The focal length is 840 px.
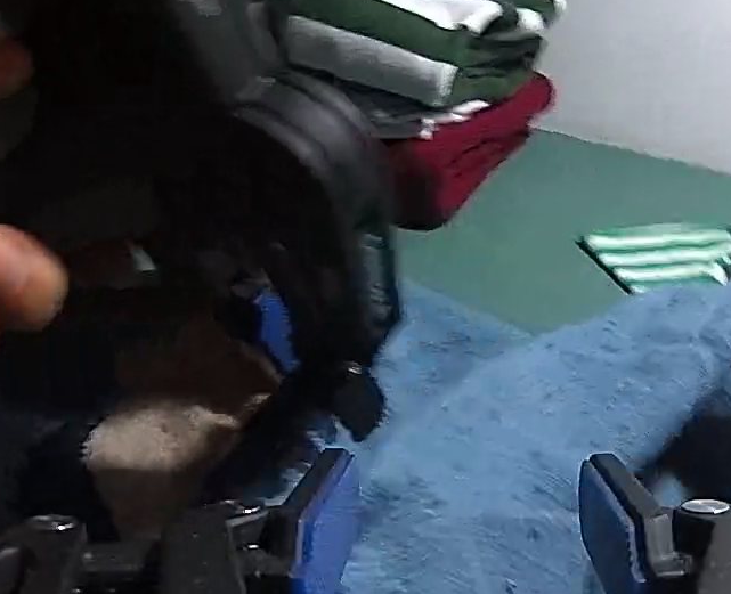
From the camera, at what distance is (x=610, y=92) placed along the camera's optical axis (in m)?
0.627

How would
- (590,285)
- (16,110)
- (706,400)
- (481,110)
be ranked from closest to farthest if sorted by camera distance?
1. (16,110)
2. (706,400)
3. (590,285)
4. (481,110)

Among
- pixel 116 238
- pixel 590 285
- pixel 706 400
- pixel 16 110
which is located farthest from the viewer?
pixel 590 285

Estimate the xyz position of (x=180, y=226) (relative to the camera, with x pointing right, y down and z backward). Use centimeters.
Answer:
(-5.0, -1.8, -22.2)

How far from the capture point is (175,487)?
0.839ft

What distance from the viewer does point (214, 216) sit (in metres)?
0.212

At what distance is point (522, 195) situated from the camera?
1.795ft

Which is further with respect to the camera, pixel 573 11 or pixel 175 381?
pixel 573 11

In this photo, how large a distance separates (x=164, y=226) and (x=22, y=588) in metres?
0.154

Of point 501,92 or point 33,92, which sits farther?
point 501,92

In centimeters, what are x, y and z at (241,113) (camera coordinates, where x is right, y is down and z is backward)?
(-2.8, -4.1, -18.6)

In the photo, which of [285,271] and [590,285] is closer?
[285,271]

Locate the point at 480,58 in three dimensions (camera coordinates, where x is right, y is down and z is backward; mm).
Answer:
(69, -147, -504)

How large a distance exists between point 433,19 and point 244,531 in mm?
411

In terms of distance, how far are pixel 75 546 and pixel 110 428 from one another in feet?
0.633

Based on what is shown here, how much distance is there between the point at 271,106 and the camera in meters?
0.187

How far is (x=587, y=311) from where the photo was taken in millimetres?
422

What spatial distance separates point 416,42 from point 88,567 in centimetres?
41.0

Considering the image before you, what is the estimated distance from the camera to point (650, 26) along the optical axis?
1.936 ft

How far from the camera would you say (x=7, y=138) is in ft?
0.606

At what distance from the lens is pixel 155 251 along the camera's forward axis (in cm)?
22.8

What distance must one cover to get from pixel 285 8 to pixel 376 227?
12.80 inches

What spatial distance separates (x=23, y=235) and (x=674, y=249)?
15.43 inches
